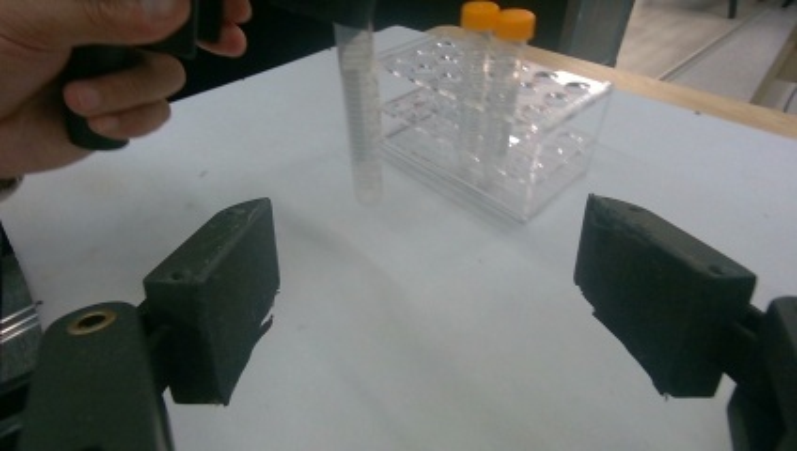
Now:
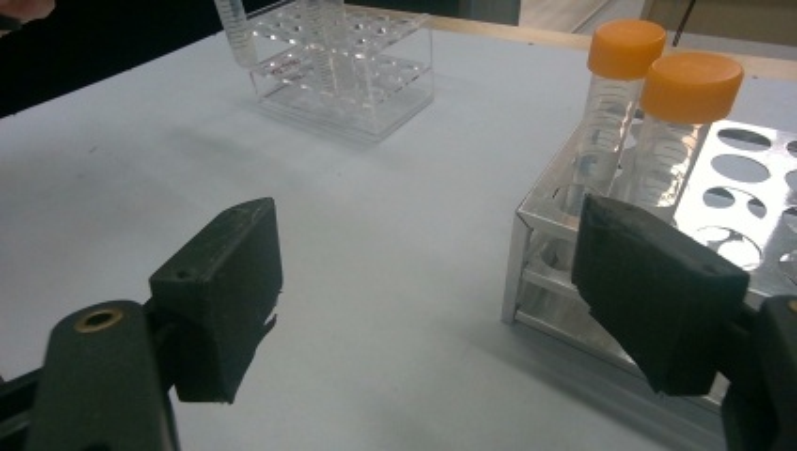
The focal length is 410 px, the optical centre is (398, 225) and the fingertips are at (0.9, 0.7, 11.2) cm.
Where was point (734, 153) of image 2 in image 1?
out of view
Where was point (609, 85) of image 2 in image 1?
out of view
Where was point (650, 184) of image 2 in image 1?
out of view
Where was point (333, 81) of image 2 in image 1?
[481, 143]
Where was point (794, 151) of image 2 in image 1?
out of view
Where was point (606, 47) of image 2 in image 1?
out of view
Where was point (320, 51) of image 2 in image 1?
[475, 110]
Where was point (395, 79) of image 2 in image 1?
[556, 151]
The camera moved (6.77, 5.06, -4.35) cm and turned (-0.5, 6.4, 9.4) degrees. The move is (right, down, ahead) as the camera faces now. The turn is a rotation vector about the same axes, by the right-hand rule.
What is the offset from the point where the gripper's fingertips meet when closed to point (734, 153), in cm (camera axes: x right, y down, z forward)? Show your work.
In image 1: out of view, so can't triangulate
Estimated depth ≈ 16.3 cm
Right of the camera = (x − centre x) × depth ÷ focal length = (734 − 398) × 16.3 ÷ 410 = 13.4 cm
Down from the camera = (y − centre y) × depth ÷ focal length = (153 − 225) × 16.3 ÷ 410 = -2.9 cm
From the fingertips = (right, down, depth) − fingertips = (13.4, -2.9, 16.3) − (0.9, 0.7, 11.2) = (12.5, -3.6, 5.1) cm
If I closed now, would that point be between the fingertips? no
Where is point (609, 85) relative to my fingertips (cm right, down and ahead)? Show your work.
In image 1: out of view, so can't triangulate
Estimated depth ≈ 13.2 cm
Right of the camera = (x − centre x) × depth ÷ focal length = (609 − 398) × 13.2 ÷ 410 = 6.8 cm
Down from the camera = (y − centre y) × depth ÷ focal length = (85 − 225) × 13.2 ÷ 410 = -4.5 cm
From the fingertips = (right, down, depth) − fingertips = (6.8, -4.5, 13.2) − (0.9, 0.7, 11.2) = (5.9, -5.2, 2.0) cm
If I closed now, would that point be between the fingertips? no
